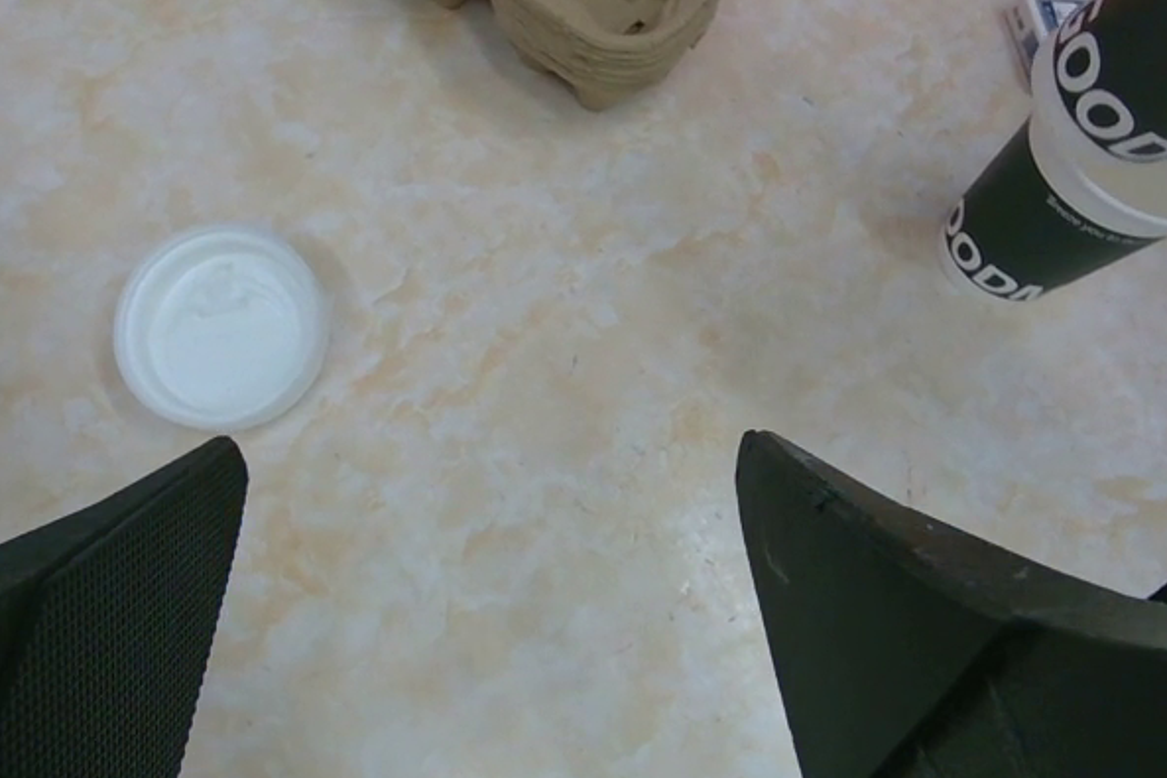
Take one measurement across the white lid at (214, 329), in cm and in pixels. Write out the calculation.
Real span ≈ 9.4 cm
Edges: (115, 329), (327, 329)
Apparent span = 327 - 115 = 212 px
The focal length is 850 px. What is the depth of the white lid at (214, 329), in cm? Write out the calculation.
Depth = focal length * real span / apparent span = 850 * 9.4 / 212 = 37.7 cm
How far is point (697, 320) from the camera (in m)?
0.433
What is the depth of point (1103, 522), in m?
0.408
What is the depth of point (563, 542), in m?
0.383
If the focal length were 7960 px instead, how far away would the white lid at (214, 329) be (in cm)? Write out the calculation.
Depth = focal length * real span / apparent span = 7960 * 9.4 / 212 = 352.9 cm
